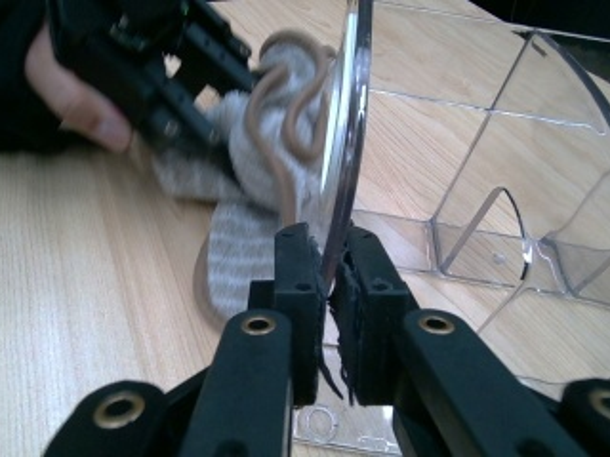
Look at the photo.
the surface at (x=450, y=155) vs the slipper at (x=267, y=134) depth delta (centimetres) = 12.3
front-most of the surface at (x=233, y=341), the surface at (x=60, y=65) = surface at (x=233, y=341)
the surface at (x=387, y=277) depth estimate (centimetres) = 8.3
